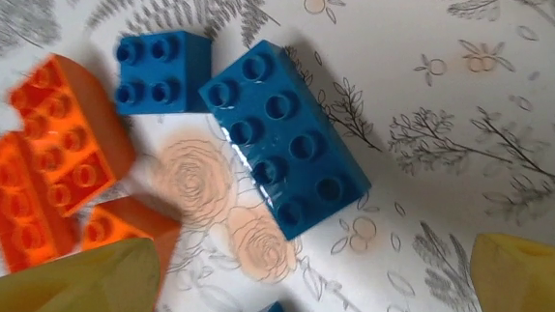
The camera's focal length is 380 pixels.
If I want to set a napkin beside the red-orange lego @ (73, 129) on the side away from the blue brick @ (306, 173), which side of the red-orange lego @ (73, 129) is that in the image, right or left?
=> left
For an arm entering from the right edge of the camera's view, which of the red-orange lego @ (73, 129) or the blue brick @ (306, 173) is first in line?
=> the blue brick
